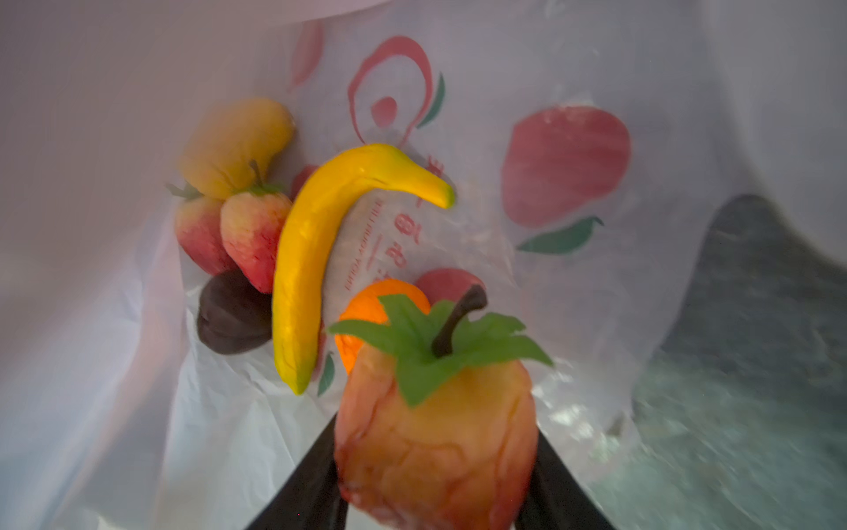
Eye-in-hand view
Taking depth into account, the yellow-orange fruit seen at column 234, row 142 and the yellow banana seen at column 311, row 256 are 9.3cm apart.
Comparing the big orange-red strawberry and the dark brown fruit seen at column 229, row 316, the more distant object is the dark brown fruit.
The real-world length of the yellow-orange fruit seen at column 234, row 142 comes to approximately 8.0cm.
